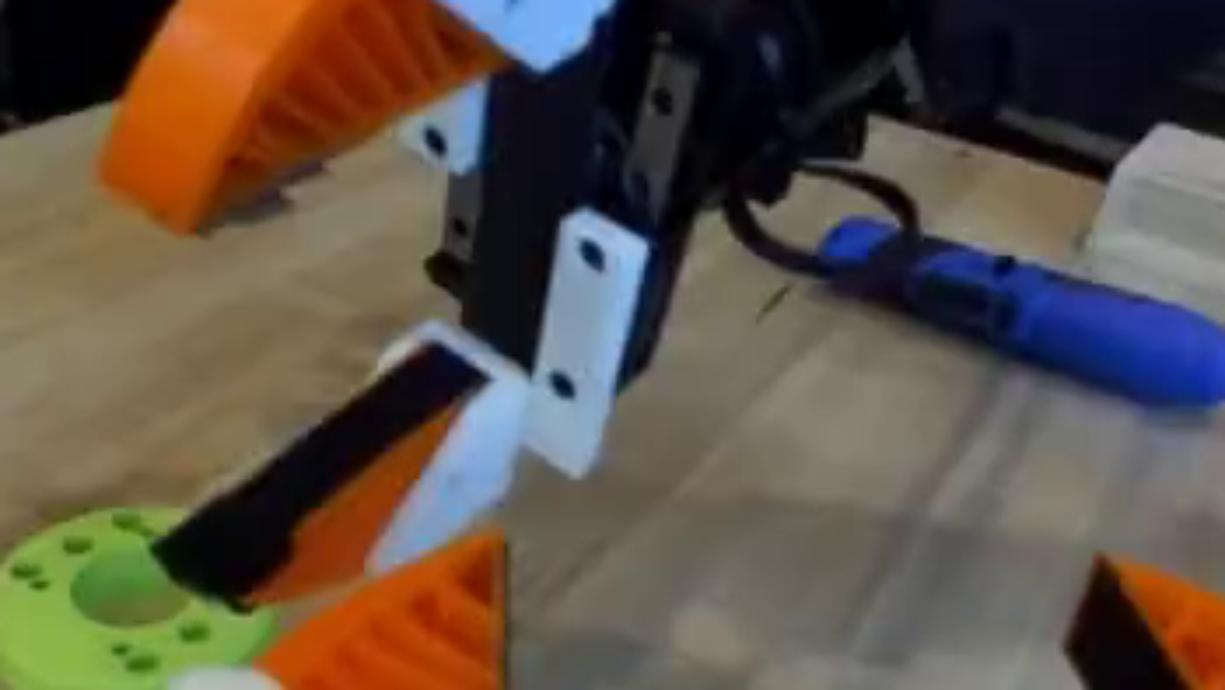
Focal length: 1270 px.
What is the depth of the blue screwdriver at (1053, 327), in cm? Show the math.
True size ~ 4.1 cm
Edges: (1043, 364), (1067, 279)
Size in pixels = sqrt((1067 - 1043)**2 + (364 - 279)**2) = 88 px
Distance from the camera = focal length * true size / size in pixels = 1270 * 4.1 / 88 = 59.2 cm
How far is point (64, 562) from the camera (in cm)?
39.9
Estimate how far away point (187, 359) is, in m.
0.543
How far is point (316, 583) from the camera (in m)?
0.288
